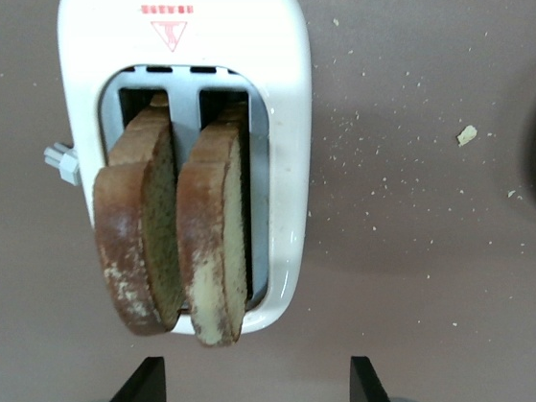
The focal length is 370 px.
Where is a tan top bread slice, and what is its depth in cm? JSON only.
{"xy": [134, 195], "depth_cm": 15.1}
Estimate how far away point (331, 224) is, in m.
0.39
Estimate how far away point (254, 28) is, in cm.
17.2
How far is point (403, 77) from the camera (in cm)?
32.8
